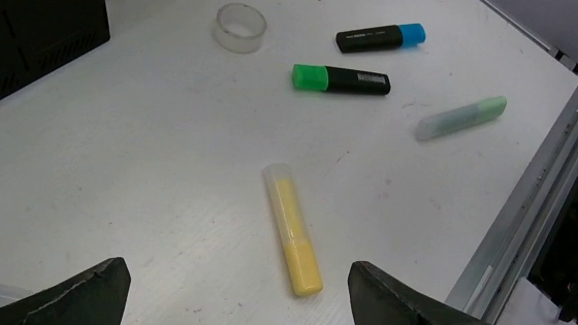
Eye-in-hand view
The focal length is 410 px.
Q1. Viewing this photo on a small screen that starts at the top and scrolls down, which of the pale green marker located at x=484, y=110 or the translucent yellow cylindrical marker located at x=298, y=251 comes into view last?
A: the translucent yellow cylindrical marker B: the pale green marker
A1. A: the translucent yellow cylindrical marker

Q2. If the pale green marker located at x=484, y=110 were pushed directly toward the centre of the photo, which way would it move in the image, right or left?
A: right B: left
A2. B: left

Q3. If the pale green marker located at x=484, y=110 were pushed a little toward the left edge of the frame, would it get farther from the centre?
A: yes B: no
A3. B: no

Q4. If objects were handed over in order from the top of the image to the bottom, which of the translucent yellow cylindrical marker located at x=298, y=251 or the pale green marker located at x=484, y=110 would be handed over last?
A: the translucent yellow cylindrical marker B: the pale green marker
A4. A: the translucent yellow cylindrical marker

